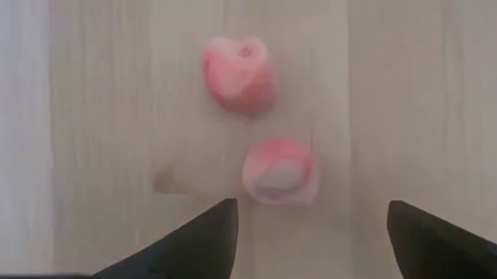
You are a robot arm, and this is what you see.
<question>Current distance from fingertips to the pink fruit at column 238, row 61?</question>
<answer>~0.066 metres</answer>
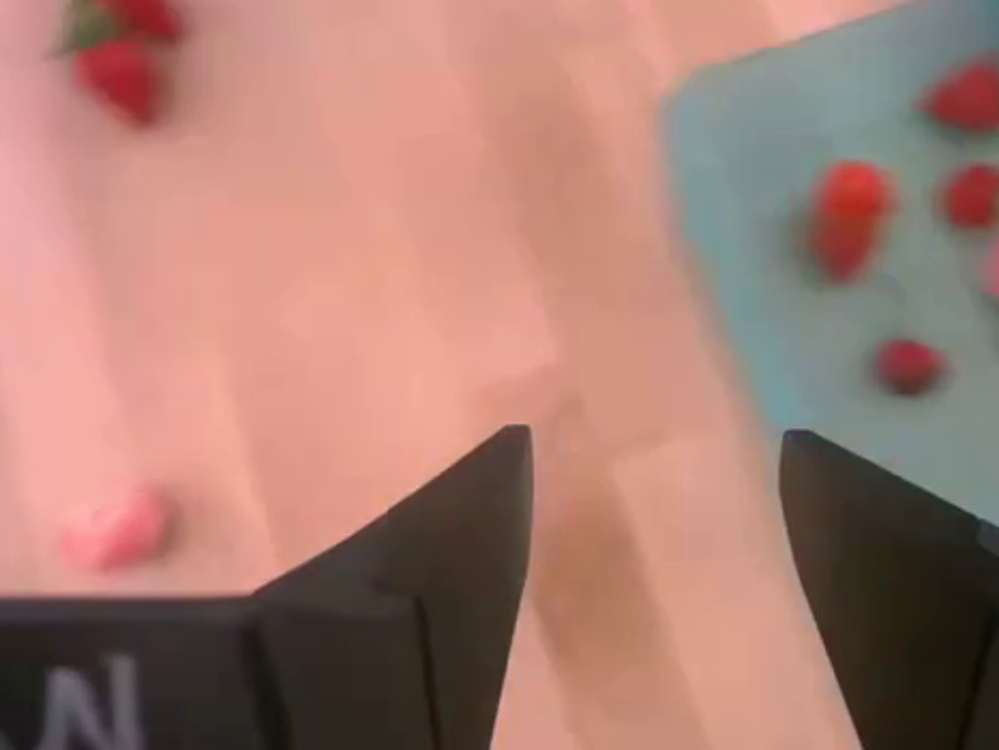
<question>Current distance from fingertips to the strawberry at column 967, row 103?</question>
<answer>~0.268 metres</answer>
